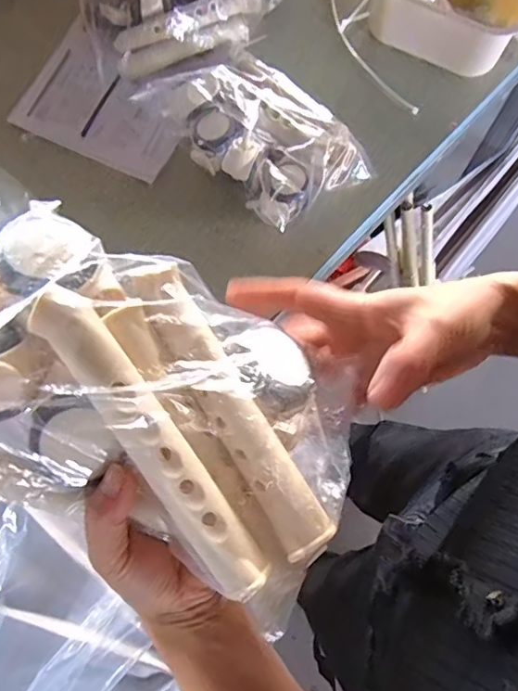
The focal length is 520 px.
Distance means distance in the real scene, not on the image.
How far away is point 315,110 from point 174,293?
478mm

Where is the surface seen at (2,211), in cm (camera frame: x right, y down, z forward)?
(-29.3, -14.8, 60.9)

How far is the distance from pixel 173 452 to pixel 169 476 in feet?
0.04

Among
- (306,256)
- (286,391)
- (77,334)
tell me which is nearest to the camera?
(77,334)

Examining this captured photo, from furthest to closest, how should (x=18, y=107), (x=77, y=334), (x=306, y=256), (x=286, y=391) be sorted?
(x=18, y=107), (x=306, y=256), (x=286, y=391), (x=77, y=334)

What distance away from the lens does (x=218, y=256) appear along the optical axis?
0.63m

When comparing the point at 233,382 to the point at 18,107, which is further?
the point at 18,107

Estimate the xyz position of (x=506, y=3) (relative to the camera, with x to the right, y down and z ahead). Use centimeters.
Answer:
(29.2, -39.9, 67.2)

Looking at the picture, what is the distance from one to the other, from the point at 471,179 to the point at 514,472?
1003 mm

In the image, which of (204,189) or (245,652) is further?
(204,189)

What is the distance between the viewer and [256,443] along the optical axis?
0.827 ft

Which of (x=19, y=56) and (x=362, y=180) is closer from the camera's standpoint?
(x=362, y=180)

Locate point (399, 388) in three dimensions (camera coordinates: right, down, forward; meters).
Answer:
(0.069, 0.022, 0.258)

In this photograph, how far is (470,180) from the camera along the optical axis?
1.13m

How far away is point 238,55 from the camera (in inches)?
27.60

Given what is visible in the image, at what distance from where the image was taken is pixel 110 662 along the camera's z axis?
0.35 meters

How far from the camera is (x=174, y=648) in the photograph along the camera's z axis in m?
0.28

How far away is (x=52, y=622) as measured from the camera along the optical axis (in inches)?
14.34

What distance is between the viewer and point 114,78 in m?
0.69

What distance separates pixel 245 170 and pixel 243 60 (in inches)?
6.55

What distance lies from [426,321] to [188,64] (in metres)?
0.58

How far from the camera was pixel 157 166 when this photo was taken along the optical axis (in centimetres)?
66.3

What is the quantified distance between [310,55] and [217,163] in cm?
22.0
